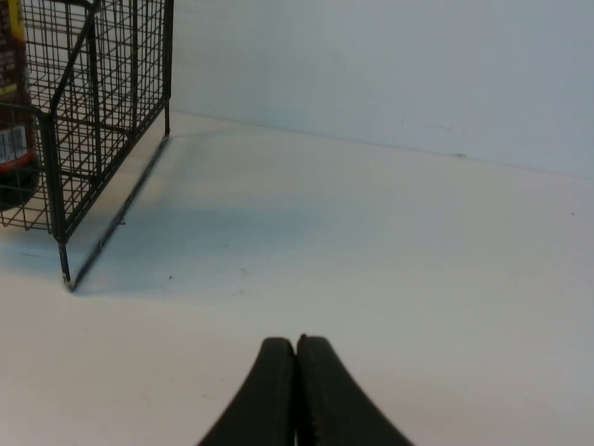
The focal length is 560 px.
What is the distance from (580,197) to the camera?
1.825 ft

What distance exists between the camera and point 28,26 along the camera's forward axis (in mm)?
539

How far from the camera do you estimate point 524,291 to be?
1.386 ft

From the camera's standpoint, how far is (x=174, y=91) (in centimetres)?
57.8

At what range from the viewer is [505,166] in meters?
0.588

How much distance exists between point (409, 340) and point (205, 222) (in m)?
0.177

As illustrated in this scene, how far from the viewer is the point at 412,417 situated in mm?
312

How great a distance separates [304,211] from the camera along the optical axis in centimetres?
46.6

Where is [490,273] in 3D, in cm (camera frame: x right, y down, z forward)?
(14.8, 3.9, 43.4)

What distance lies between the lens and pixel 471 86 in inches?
21.68

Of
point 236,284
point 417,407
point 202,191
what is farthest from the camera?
point 202,191

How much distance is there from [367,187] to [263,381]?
1.413 ft

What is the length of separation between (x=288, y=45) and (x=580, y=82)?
276 mm

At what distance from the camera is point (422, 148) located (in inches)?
23.26

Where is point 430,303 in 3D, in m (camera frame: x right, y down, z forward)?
(0.093, 0.056, 0.395)

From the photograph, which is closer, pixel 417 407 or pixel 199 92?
pixel 417 407

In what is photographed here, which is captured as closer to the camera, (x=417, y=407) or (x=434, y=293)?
(x=417, y=407)

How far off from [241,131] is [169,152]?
86mm

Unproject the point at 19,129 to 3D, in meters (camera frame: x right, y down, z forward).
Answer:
(-0.160, -0.054, 0.321)

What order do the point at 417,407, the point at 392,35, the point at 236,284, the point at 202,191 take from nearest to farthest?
the point at 417,407 → the point at 236,284 → the point at 202,191 → the point at 392,35

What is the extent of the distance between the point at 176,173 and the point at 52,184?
18.5 centimetres

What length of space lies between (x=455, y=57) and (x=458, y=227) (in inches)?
6.67

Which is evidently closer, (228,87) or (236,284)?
(236,284)
